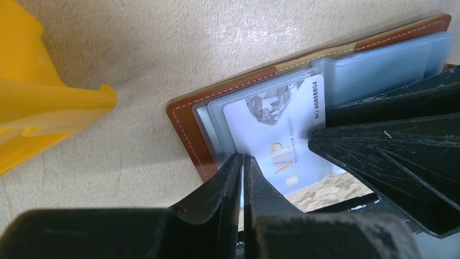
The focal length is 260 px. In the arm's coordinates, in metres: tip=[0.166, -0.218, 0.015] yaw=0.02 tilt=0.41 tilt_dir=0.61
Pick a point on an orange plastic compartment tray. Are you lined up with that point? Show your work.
Orange plastic compartment tray: at (47, 109)
Going straight down, the gripper lands at: (237, 147)
Error right in the picture ≈ -0.058 m
Error up in the picture ≈ 0.073 m
Picture right, in the arm's axes = (cos(yaw), sin(yaw)) = (cos(0.02), sin(0.02)) = (1.000, 0.020)
Picture up, in the arm's axes = (-sin(yaw), cos(yaw)) = (-0.020, 1.000)
Move = error right × picture right + error up × picture up = -0.058 × (1.000, 0.020) + 0.073 × (-0.020, 1.000) = (-0.059, 0.072) m
Target = tip + move = (0.166, -0.218) + (-0.059, 0.072) = (0.107, -0.146) m
Length of the move = √((-0.059)² + 0.072²) = 0.093 m
Lined up (within 0.02 m)? 0.093 ≥ 0.02, so no
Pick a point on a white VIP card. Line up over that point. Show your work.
White VIP card: at (274, 118)
Going straight down, the gripper lands at: (237, 147)
Error right in the picture ≈ 0.018 m
Error up in the picture ≈ 0.025 m
Picture right, in the arm's axes = (cos(yaw), sin(yaw)) = (cos(0.02), sin(0.02)) = (1.000, 0.020)
Picture up, in the arm's axes = (-sin(yaw), cos(yaw)) = (-0.020, 1.000)
Move = error right × picture right + error up × picture up = 0.018 × (1.000, 0.020) + 0.025 × (-0.020, 1.000) = (0.017, 0.025) m
Target = tip + move = (0.166, -0.218) + (0.017, 0.025) = (0.183, -0.193) m
Length of the move = √(0.017² + 0.025²) = 0.030 m
Already lined up (within 0.02 m)? 0.030 ≥ 0.02, so no
